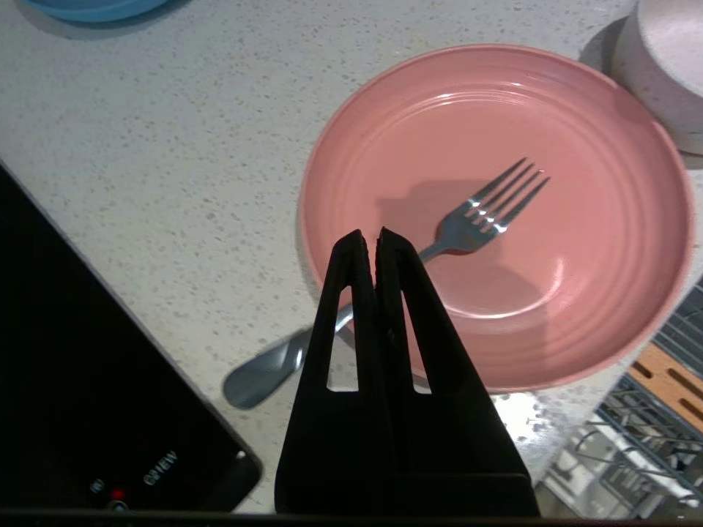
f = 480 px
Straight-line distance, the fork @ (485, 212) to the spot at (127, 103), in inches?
Just about 10.3 inches.
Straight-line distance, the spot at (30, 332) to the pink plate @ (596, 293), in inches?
Just about 13.0 inches.
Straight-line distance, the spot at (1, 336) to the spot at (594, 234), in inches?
Just about 14.1 inches.
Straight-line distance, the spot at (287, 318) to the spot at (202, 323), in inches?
Just about 2.0 inches.
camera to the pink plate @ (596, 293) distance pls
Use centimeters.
Somewhere near 25.5 centimeters.
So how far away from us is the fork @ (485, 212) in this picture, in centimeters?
I'd estimate 27.5 centimeters.
